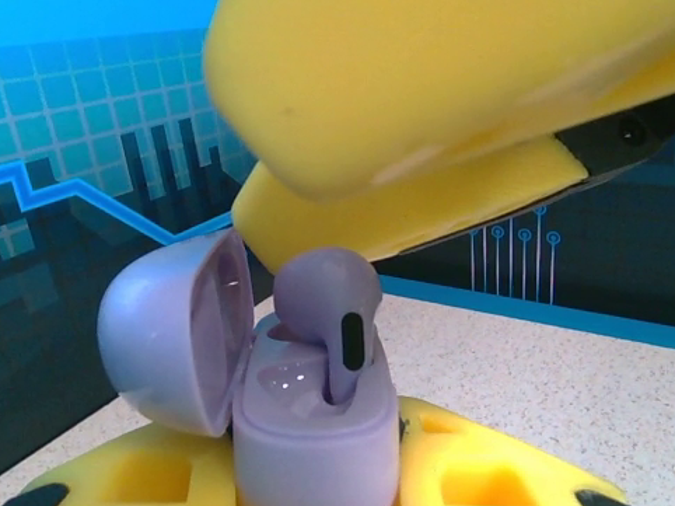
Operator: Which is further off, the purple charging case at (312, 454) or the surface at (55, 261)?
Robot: surface at (55, 261)
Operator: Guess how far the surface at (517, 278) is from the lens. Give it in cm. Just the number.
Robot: 77
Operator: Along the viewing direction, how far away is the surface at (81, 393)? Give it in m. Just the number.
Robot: 0.61
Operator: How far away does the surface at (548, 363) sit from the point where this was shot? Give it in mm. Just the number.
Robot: 622
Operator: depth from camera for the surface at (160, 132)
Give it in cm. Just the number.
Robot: 65
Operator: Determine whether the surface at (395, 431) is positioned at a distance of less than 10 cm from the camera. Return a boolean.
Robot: true
